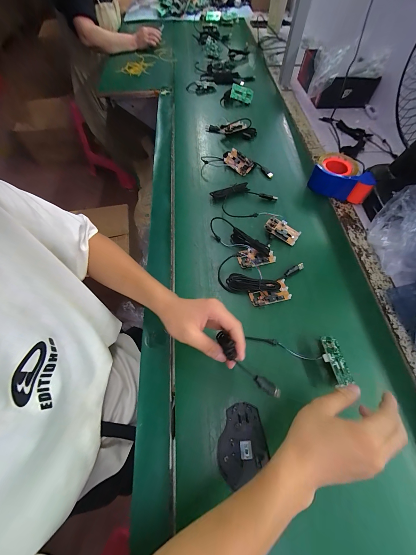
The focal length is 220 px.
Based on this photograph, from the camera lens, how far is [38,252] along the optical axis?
26.8cm

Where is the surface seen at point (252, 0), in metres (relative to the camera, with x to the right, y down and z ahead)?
(0.343, -2.159, 1.723)

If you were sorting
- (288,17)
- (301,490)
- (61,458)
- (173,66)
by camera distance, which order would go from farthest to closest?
(288,17)
(173,66)
(61,458)
(301,490)

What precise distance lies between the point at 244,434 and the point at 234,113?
3.360 ft

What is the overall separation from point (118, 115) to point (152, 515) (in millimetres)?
1885

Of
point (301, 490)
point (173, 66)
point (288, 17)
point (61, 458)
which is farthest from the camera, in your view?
point (288, 17)

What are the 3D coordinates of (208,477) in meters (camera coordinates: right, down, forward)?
(0.000, 0.283, 0.312)

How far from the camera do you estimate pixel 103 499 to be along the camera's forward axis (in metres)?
0.42

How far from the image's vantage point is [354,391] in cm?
28.6

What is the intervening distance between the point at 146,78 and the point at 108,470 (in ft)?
4.53

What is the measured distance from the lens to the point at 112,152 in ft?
5.29

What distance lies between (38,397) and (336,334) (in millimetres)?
457

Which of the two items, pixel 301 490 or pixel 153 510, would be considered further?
pixel 153 510

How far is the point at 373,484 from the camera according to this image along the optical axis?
0.33 metres

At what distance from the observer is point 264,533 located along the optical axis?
0.21m

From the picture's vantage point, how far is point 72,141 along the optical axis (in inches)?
68.79

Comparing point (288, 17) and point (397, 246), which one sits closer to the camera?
point (397, 246)

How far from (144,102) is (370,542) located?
4.530 ft

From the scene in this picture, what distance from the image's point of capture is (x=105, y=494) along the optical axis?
427 millimetres

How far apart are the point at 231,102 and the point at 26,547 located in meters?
1.17

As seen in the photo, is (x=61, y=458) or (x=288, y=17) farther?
(x=288, y=17)

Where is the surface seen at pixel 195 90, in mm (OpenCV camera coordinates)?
(-52, -768, 905)

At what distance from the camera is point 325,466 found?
8.97 inches
